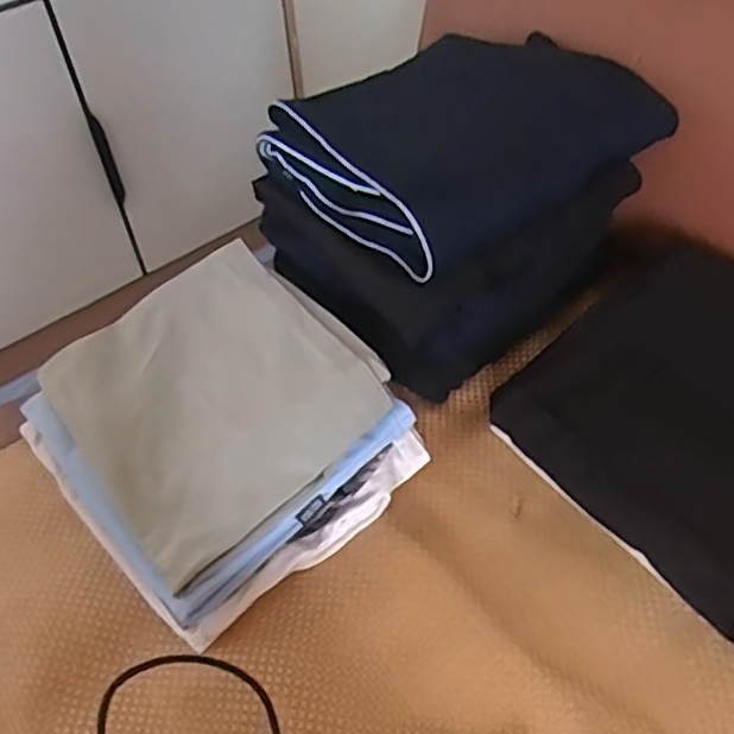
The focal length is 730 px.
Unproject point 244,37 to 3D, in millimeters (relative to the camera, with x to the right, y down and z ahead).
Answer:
(-215, -577, 1274)

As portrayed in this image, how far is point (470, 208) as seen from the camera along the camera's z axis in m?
0.55

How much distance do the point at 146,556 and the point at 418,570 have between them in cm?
19.8

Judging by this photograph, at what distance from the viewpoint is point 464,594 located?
0.53m

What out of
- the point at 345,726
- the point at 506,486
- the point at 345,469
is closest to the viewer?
the point at 345,726

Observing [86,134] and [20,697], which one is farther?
[86,134]

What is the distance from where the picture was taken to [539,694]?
48.4cm

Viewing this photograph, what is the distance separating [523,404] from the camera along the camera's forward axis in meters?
0.55

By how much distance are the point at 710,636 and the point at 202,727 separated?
1.150ft

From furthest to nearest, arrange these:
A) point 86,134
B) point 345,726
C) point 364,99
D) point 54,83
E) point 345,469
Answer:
point 86,134 → point 54,83 → point 364,99 → point 345,469 → point 345,726

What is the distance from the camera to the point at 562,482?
1.740ft

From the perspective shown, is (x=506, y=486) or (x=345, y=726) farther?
(x=506, y=486)

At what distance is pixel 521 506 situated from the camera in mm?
576

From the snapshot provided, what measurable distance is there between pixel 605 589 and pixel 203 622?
0.29 m

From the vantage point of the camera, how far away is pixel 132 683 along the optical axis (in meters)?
0.49

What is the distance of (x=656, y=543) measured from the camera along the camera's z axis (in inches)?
20.17

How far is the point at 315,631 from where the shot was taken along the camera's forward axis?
0.52 metres

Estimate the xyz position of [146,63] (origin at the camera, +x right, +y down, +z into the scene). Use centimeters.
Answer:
(-37.1, -51.1, 122.4)

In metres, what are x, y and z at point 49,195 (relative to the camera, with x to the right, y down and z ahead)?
(-0.578, -0.312, 1.322)

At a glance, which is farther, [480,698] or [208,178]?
[208,178]

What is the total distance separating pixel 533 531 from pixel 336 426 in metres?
0.18

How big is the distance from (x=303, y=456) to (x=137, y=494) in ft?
0.44

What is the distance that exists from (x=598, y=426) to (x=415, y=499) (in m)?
0.15
